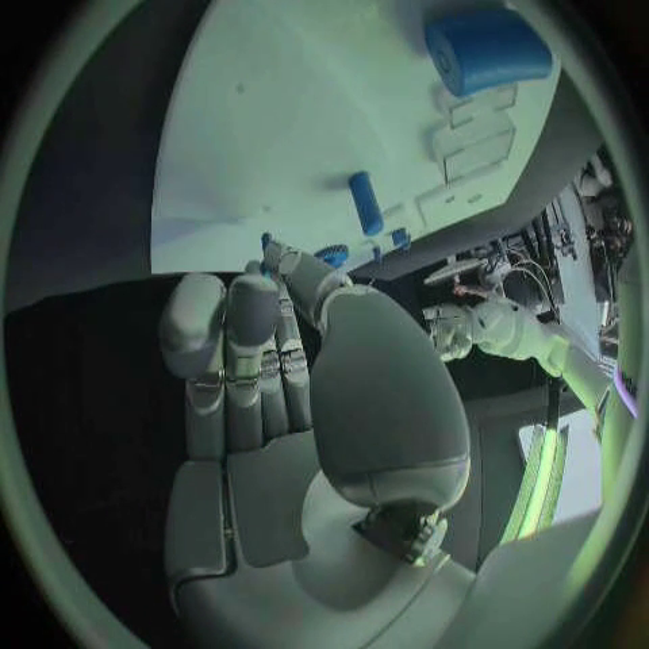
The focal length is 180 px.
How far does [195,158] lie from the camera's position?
0.07 meters

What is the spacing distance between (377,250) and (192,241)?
248 millimetres

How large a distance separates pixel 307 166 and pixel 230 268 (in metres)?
0.16

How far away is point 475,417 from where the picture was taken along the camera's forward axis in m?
2.14

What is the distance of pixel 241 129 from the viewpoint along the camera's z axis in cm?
6.7

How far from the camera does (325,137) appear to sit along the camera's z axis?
8.8 cm

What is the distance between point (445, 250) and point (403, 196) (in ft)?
1.49

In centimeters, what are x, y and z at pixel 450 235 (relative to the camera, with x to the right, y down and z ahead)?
(30.9, -16.7, 34.7)

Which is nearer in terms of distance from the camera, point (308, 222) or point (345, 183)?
point (345, 183)

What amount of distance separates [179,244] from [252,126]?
11.2 cm

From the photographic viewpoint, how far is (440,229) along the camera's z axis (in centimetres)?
28.3

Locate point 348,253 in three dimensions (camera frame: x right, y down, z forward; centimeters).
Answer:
(4.5, -9.0, 28.0)

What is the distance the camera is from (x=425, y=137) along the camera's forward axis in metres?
0.09

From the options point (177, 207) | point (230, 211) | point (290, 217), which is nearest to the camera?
point (177, 207)

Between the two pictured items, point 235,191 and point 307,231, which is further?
point 307,231

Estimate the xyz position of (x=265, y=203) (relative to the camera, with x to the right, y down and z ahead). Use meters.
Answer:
(-0.043, -0.077, 0.129)

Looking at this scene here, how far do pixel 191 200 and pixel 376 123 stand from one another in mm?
127

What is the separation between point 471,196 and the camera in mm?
171

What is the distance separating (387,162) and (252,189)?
0.10 meters

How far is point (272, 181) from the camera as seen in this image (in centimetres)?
11.1

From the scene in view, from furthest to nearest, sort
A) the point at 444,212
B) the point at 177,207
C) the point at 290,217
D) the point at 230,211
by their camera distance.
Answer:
the point at 444,212 > the point at 290,217 > the point at 230,211 > the point at 177,207

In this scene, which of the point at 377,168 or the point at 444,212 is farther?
the point at 444,212

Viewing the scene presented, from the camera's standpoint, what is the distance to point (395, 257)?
1.403 feet
